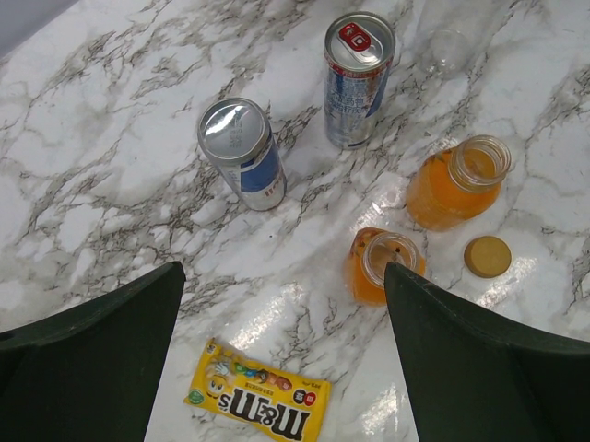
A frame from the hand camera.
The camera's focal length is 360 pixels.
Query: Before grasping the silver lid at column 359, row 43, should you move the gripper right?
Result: yes
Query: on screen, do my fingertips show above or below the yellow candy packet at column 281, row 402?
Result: above
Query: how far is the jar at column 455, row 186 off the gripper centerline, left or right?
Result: right by 0.125 m
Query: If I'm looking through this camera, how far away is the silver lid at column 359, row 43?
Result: approx. 0.261 m
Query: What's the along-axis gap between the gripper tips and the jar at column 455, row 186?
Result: approx. 0.114 m
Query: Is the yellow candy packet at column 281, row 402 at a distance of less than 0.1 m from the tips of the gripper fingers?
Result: no
